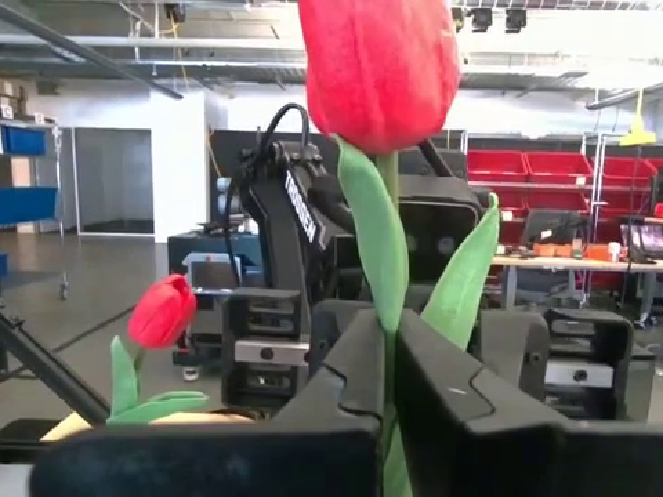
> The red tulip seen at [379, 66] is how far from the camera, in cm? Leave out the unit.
8.2
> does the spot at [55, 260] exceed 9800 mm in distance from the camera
no
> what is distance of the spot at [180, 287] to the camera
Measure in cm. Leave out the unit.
26.4
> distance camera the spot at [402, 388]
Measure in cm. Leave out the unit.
8.8
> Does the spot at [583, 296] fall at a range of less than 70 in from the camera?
no
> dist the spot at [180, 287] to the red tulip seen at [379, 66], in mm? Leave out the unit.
214
